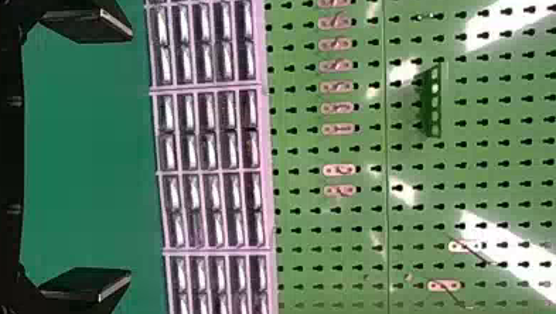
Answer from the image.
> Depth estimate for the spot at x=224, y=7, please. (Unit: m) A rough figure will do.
0.59 m
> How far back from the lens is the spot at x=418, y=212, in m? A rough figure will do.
0.74 m
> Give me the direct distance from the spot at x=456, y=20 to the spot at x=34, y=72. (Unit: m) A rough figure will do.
0.80 m
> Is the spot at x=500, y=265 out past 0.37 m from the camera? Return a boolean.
True
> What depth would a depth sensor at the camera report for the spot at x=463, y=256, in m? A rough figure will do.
0.74 m
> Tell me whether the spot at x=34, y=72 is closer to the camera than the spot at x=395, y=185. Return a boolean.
True
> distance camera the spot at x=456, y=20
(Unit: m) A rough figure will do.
0.69 m
